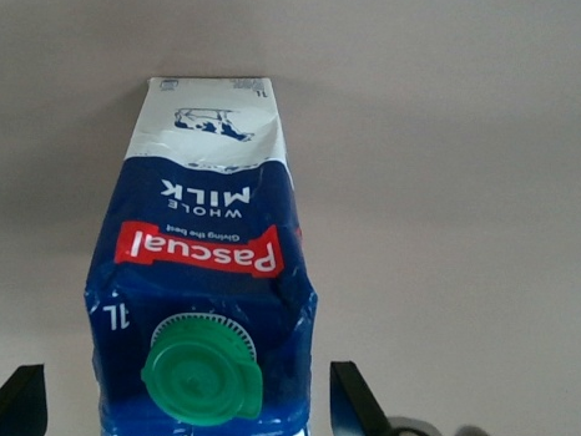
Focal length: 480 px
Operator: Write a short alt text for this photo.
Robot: A blue and white milk carton with a green cap between two dark gripper fingers.
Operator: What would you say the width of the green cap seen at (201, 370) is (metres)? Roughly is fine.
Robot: 0.03
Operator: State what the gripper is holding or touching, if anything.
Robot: Nothing that can be seen
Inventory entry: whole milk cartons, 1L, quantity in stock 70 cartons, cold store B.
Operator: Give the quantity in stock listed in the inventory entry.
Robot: The entry lists 70 cartons in stock.
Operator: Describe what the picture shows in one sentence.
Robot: A Pascual whole milk carton, mostly blue with a white end and a green screw cap, appears upside down against a plain pale surface, with dark gripper fingers at the lower edges.
